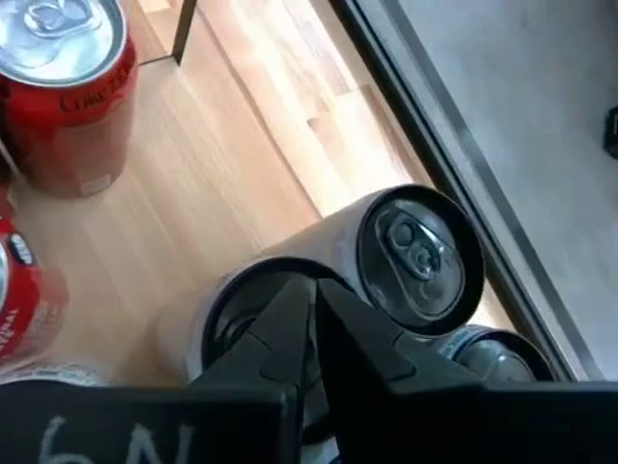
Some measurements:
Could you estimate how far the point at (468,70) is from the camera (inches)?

72.6 inches

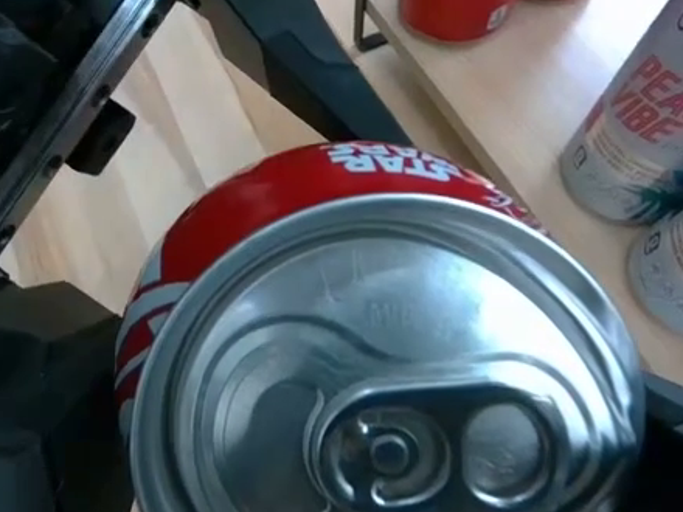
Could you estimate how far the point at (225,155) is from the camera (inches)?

13.1 inches

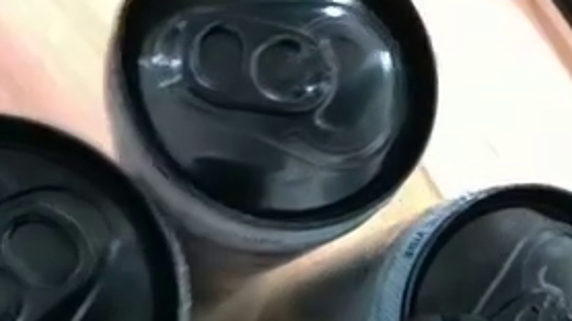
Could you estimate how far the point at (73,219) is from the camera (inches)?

4.1 inches

